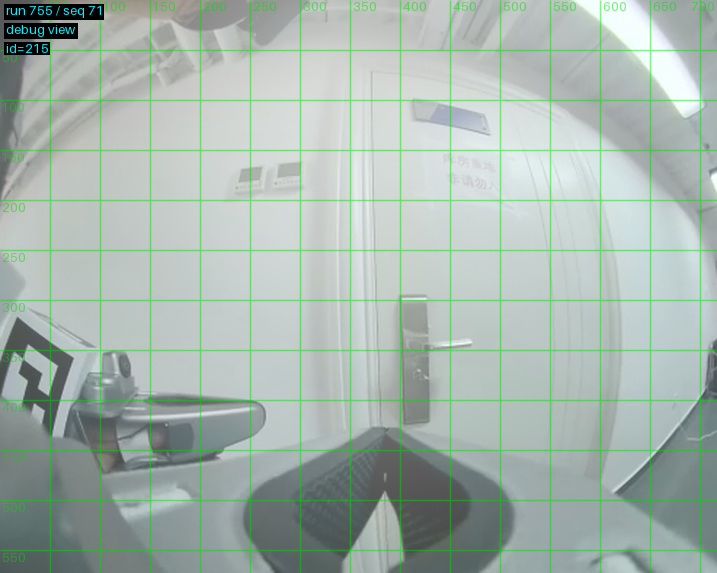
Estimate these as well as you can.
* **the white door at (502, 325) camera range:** 51.0 centimeters.
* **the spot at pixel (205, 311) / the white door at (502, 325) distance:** 76.9 centimeters.
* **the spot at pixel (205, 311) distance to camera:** 50.0 centimeters.
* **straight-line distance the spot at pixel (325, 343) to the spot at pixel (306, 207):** 33.8 centimeters.
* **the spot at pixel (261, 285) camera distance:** 51.4 centimeters.
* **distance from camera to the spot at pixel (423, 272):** 53.1 centimeters.
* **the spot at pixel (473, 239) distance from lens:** 54.8 centimeters.
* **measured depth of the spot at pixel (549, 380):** 48.1 centimeters.
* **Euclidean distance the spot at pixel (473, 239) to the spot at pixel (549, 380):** 49.2 centimeters.
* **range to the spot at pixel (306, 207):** 54.7 centimeters.
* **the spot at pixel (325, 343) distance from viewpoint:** 49.4 centimeters.
